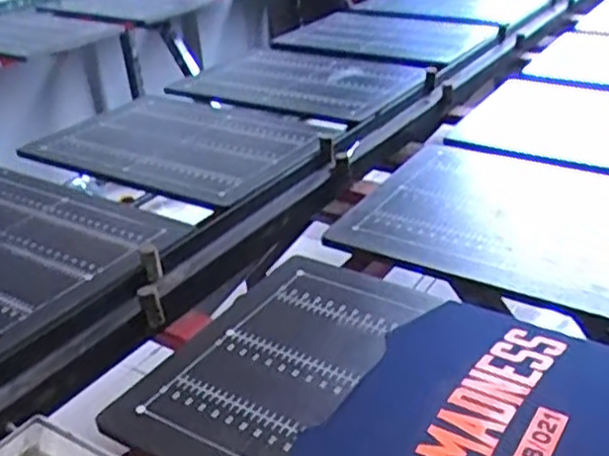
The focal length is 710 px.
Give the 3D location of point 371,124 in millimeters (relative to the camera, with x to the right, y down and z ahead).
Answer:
(133, -206, 1417)

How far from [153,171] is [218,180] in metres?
0.133

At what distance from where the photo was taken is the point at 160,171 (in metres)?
1.334

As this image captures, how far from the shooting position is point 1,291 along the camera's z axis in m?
1.030

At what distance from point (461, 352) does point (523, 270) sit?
0.215 meters

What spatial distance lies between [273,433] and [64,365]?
0.921ft

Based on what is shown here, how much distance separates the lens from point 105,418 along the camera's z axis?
81.2 centimetres

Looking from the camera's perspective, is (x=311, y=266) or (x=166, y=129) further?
(x=166, y=129)

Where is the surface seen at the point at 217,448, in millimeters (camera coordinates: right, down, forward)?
(-91, 231, 749)

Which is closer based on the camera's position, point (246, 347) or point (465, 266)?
point (246, 347)

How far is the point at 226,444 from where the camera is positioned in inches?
29.69

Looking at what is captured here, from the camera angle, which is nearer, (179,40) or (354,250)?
(354,250)

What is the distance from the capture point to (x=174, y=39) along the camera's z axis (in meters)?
2.724

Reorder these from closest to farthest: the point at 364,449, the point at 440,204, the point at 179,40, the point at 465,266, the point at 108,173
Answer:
the point at 364,449, the point at 465,266, the point at 440,204, the point at 108,173, the point at 179,40

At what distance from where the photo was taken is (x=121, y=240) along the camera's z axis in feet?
3.768

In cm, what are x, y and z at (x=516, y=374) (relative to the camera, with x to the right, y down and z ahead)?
(24.5, 16.9, 81.2)

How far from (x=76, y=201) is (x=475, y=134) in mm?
747

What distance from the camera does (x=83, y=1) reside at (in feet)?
8.554

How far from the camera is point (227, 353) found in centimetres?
88.3

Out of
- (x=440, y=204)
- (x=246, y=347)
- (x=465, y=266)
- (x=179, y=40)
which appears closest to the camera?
(x=246, y=347)

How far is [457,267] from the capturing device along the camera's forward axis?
101.4 centimetres

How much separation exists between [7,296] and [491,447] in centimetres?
68.5

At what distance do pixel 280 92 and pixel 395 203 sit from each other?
63.5 centimetres
